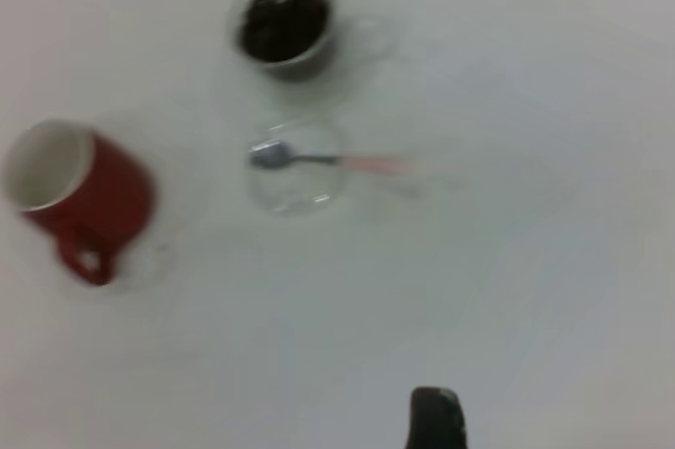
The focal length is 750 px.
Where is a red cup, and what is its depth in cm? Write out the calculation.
Position in the image: (82, 197)
Edges: (12, 145), (133, 239)
Apparent size = sqrt((133 - 12)^2 + (239 - 145)^2) = 153 px
Physical size: about 11.2 cm
Distance from the camera = focal length * physical size / apparent size = 750 * 11.2 / 153 = 54.9 cm
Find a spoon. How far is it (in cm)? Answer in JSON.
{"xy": [328, 160], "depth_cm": 57.5}
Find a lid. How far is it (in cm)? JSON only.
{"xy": [299, 173], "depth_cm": 58.0}
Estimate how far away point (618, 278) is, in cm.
48.6
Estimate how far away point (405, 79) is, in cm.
58.3
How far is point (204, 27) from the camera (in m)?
0.66
